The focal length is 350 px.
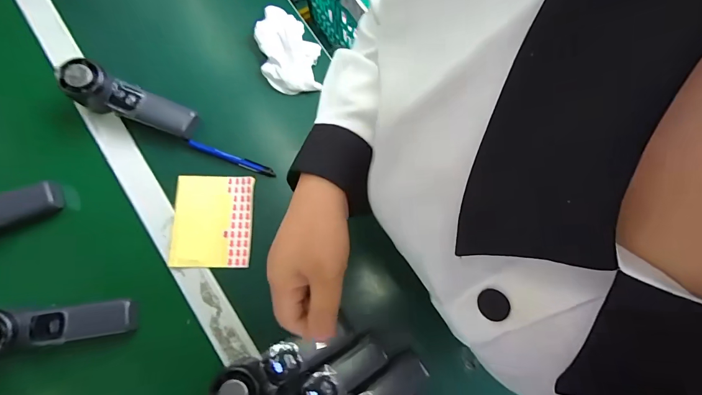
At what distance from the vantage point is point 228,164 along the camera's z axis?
488mm

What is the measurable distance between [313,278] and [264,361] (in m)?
0.22

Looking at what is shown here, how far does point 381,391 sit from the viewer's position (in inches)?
16.22

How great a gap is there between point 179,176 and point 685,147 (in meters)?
0.51

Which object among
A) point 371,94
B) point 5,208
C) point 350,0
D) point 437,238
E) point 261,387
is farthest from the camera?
point 350,0

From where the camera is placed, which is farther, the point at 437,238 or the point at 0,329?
the point at 0,329

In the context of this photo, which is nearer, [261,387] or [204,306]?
[261,387]

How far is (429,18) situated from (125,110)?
1.515 ft

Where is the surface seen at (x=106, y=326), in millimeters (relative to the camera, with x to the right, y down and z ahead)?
(-291, 154, 436)

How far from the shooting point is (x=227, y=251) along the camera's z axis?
470mm

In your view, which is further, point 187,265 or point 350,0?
point 350,0

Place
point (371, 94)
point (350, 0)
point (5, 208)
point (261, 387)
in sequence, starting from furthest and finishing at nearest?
point (350, 0)
point (5, 208)
point (261, 387)
point (371, 94)

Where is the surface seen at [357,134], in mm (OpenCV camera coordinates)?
(6, -49, 272)

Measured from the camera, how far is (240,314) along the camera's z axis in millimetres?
452

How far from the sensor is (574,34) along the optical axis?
127mm

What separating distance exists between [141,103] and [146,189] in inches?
4.51

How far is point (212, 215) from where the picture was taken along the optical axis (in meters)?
0.48

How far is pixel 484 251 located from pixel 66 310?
48.4cm

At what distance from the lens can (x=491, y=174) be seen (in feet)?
0.56

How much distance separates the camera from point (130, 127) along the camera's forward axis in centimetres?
48.6

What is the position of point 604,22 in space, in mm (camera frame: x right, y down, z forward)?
(91, -63, 119)

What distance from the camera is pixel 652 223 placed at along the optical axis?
14.7 centimetres
